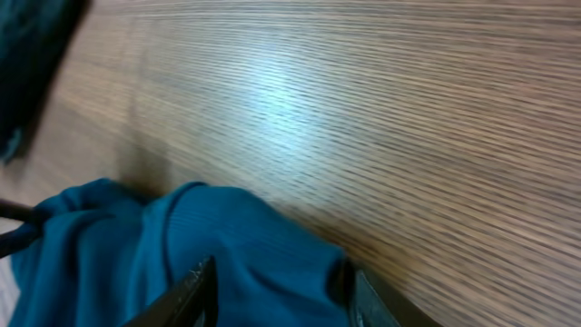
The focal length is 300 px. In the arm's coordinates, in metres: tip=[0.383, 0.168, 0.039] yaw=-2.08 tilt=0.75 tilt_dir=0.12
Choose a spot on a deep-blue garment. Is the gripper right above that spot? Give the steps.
Deep-blue garment: at (123, 242)
Spot straight below the gripper: (339, 252)
Offset right in the picture ≈ -0.129 m
Offset up in the picture ≈ -0.001 m
Picture right, in the arm's axes = (cos(yaw), sin(yaw)) = (cos(-2.08), sin(-2.08)) = (-0.487, -0.873)
Picture up, in the arm's axes = (-sin(yaw), cos(yaw)) = (0.873, -0.487)
Move = offset right × picture right + offset up × picture up = -0.129 × (-0.487, -0.873) + (-0.001) × (0.873, -0.487) = (0.062, 0.113) m
Goal = tip + move = (0.383, 0.168) + (0.062, 0.113) = (0.445, 0.281) m
Length of the move = √(0.062² + 0.113²) = 0.129 m
Lined up (within 0.02 m)? 0.129 ≥ 0.02, so no
